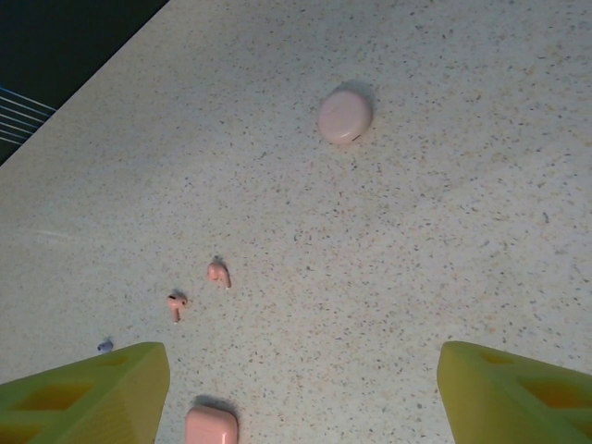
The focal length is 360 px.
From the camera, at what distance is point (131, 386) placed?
2.97 inches

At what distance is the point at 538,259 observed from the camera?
25.4 centimetres

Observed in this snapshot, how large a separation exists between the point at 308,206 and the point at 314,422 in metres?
0.194

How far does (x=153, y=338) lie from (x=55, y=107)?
1.406 feet

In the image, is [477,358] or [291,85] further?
[291,85]

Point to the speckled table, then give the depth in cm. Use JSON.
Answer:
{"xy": [481, 240], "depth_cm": 27.3}

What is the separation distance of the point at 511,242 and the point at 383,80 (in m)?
0.176

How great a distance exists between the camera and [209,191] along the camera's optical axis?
40.9cm

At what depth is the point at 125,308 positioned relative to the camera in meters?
0.453

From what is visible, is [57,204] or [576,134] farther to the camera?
[57,204]

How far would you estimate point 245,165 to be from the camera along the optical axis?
389 millimetres

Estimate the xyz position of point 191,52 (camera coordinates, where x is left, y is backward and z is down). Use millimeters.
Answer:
(133, -451, -218)

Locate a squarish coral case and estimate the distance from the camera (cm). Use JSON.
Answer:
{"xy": [210, 425], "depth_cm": 34.6}

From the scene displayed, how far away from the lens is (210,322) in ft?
1.267

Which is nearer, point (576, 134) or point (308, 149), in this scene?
point (576, 134)

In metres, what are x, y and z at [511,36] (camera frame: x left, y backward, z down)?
(-0.167, -0.279, -0.148)

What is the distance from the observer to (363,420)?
29.8 centimetres

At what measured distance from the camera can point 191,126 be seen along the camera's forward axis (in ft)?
1.430

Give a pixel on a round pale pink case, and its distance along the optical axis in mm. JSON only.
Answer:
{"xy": [345, 116], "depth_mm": 318}

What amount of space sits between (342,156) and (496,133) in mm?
126
